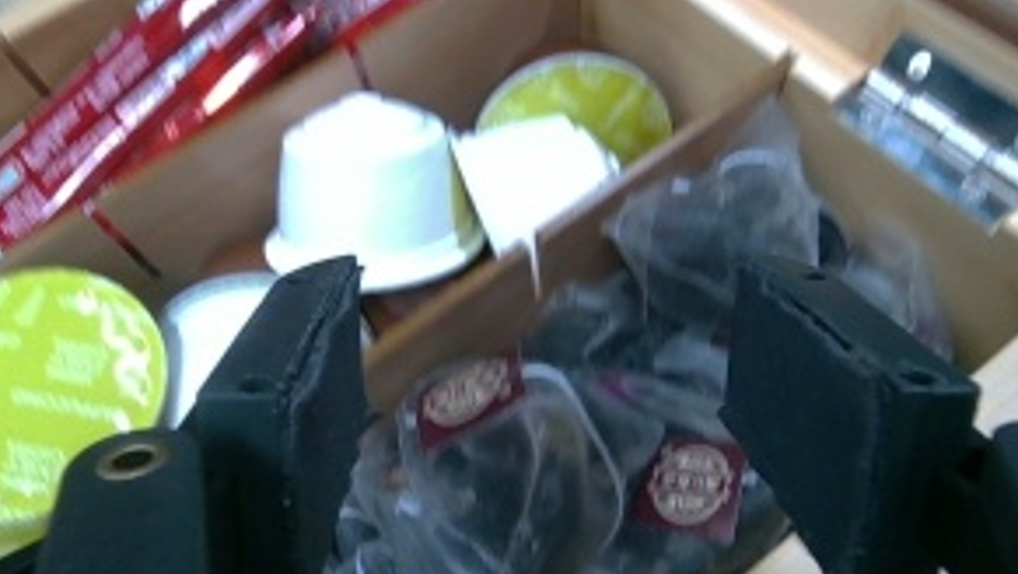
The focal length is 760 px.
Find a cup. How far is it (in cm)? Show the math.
Location: (372, 194)
Opposite edges: (367, 288), (396, 101)
Apparent size = √((396 − 367)² + (288 − 101)²) = 189 px
True size ≈ 4.3 cm
Depth = focal length × true size / apparent size = 760 × 4.3 / 189 = 17.3 cm
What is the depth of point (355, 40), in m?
0.180
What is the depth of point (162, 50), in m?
0.199
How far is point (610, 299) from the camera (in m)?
0.160
